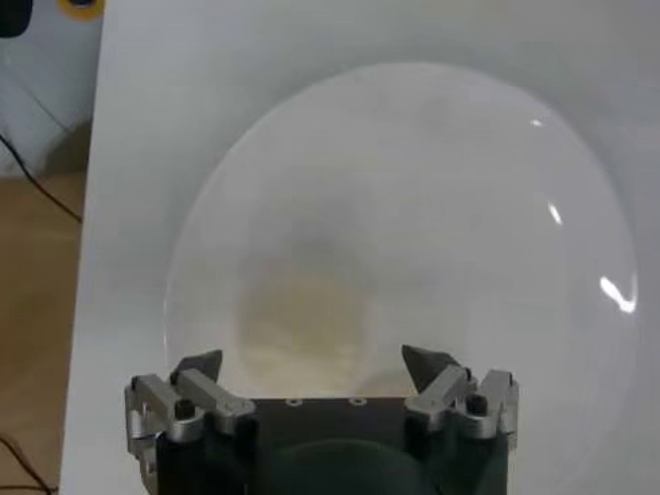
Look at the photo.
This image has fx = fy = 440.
Please compare the spot at [648, 332] and the spot at [200, 447] and say which is nearer to the camera. Answer in a sentence. Pretty sure it's the spot at [200, 447].
How far back from the lens is the spot at [227, 159], in centimeters? Tell me briefly. 24.6 cm, roughly.
If you measured straight from the spot at [65, 307] to the spot at [227, 159] with a ruler, what would you get, in centimeters? Tell me briefly. Looks like 89.5 cm.
